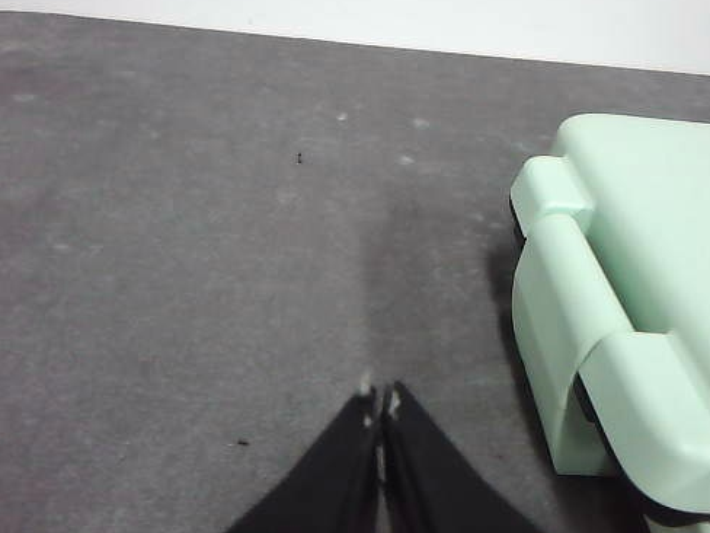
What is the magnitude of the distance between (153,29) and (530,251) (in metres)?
0.529

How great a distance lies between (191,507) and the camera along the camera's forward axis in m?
0.232

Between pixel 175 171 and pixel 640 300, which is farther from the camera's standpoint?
pixel 175 171

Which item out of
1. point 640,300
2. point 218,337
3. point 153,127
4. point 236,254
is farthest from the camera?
point 153,127

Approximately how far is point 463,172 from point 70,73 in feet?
1.091

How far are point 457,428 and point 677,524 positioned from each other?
0.098m

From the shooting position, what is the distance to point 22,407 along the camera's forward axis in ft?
0.861

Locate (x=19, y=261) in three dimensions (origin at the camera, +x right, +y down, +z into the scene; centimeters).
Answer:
(-16.6, -0.3, 33.7)

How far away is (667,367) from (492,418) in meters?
0.094

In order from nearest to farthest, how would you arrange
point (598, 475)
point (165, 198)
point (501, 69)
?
1. point (598, 475)
2. point (165, 198)
3. point (501, 69)

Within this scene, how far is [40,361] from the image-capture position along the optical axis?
283 mm

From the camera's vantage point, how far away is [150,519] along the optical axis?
0.228 metres

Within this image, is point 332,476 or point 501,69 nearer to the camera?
point 332,476

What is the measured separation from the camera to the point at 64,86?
0.524 m

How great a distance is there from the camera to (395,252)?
371mm

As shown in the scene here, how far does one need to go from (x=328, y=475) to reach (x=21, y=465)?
19.6cm

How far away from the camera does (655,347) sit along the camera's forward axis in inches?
7.90

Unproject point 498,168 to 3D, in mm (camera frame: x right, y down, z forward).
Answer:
(103, -71, 471)

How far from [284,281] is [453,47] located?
1.457 feet

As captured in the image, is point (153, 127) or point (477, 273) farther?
point (153, 127)

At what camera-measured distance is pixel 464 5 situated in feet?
2.172

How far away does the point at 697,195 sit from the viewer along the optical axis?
0.871 feet

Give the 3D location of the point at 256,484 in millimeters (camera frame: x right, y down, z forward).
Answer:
(-35, 78, 242)
